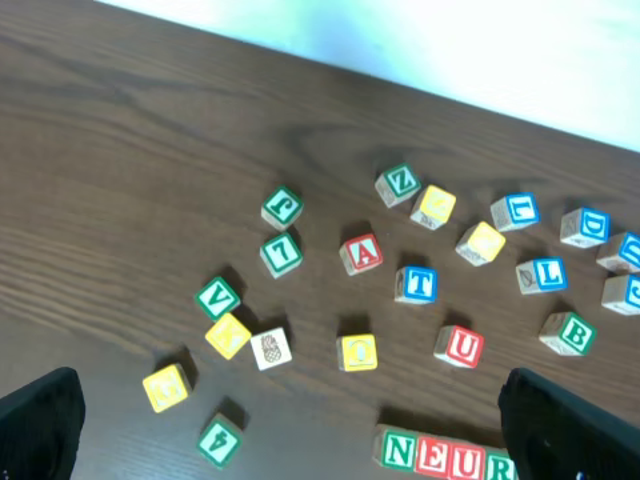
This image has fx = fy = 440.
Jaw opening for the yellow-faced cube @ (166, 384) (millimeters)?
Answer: 34 mm.
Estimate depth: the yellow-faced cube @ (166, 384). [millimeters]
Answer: 368 mm.
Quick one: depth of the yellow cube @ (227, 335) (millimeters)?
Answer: 382 mm.
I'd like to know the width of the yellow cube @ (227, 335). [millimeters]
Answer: 31 mm.
